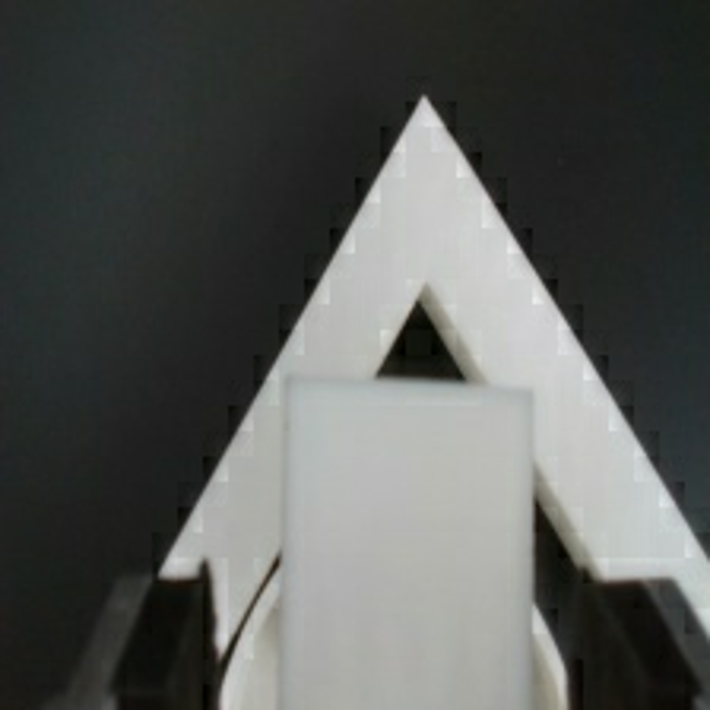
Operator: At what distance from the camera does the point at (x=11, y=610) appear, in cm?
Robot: 16.4 cm
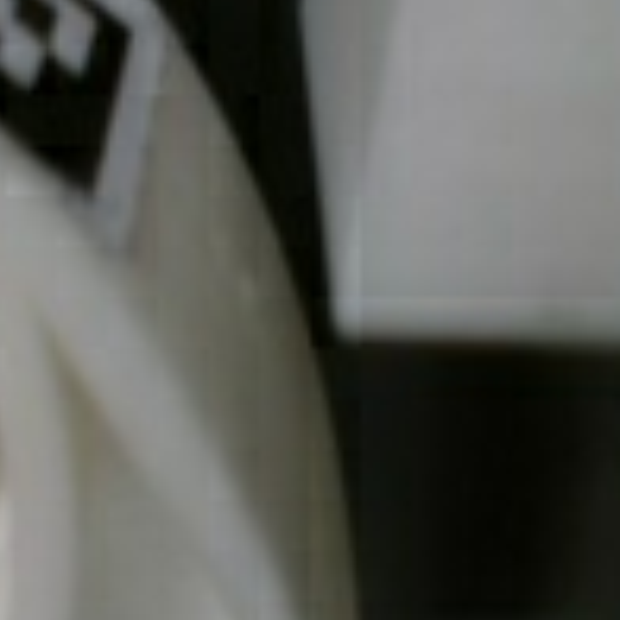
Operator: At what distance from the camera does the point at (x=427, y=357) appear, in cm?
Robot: 9.0 cm
